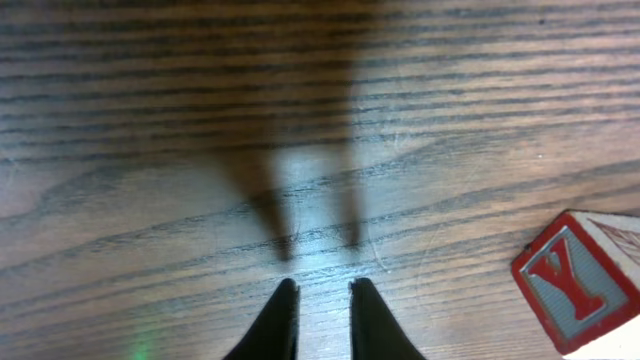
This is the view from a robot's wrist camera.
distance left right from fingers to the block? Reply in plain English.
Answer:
My estimate is 6.9 cm right.
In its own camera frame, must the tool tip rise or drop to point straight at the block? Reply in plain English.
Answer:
Up in the wrist-cam view.
